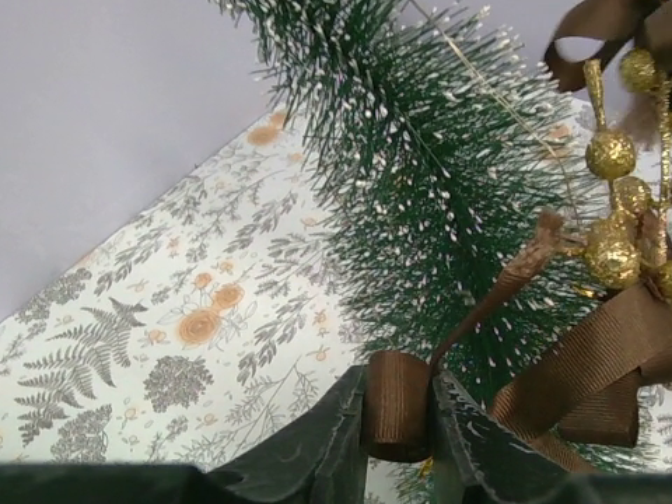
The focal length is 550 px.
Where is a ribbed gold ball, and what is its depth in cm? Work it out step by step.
Pixel: (637, 70)
Edge pixels: (637, 49), (637, 91)
Size in the image = 91 - 49 = 42 px
Actual size: about 1.2 cm
Depth = focal length * actual size / size in the image = 550 * 1.2 / 42 = 15.7 cm
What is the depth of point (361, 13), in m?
0.130
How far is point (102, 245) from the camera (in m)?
0.596
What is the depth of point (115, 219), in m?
0.602
